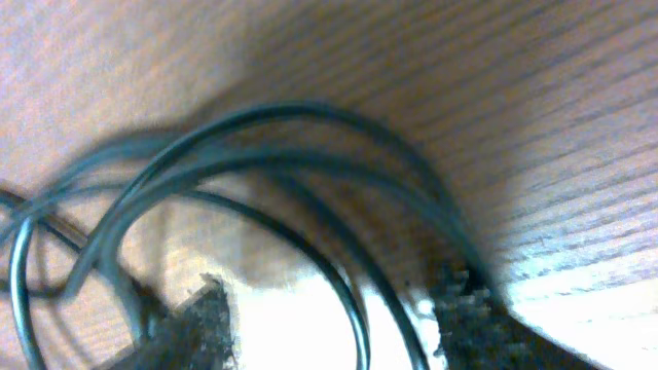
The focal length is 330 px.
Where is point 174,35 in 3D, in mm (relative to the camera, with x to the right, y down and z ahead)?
(-44, -43, 96)

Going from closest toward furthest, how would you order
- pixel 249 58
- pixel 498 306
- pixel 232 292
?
pixel 498 306 < pixel 249 58 < pixel 232 292

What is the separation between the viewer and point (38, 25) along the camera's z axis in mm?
106

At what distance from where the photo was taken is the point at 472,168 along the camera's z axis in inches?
3.43

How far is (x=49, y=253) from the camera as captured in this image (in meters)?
0.130

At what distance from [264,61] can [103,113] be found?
59mm

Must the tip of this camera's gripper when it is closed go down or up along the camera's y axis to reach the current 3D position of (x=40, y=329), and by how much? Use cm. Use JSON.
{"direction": "down", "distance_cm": 2.8}

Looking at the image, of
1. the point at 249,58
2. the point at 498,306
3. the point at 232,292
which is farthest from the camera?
the point at 232,292

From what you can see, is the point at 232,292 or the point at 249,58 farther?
the point at 232,292

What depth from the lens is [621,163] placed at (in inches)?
3.11

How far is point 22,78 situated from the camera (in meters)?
0.112

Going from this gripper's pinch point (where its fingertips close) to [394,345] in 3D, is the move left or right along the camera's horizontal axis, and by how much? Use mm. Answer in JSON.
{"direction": "right", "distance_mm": 22}

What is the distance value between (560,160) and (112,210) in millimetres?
139

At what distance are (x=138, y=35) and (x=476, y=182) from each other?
0.348 ft

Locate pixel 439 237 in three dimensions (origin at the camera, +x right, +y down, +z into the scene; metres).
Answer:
(0.032, 0.015, 0.093)

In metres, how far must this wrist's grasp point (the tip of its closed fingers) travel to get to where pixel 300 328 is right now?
0.024

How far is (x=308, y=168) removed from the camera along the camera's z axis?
9.7cm

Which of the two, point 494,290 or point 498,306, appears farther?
point 494,290

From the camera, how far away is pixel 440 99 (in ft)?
0.277

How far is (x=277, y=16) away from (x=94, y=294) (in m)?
0.123

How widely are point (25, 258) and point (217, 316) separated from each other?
0.359 ft

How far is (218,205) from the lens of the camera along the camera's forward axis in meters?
0.106

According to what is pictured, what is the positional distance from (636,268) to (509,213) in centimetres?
3.4

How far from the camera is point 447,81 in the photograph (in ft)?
0.273

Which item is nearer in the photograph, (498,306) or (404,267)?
(498,306)

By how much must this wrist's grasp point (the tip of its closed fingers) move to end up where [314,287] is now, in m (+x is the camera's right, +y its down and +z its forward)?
(-0.004, -0.002, 0.012)

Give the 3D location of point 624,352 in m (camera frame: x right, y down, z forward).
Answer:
(0.081, 0.046, 0.090)
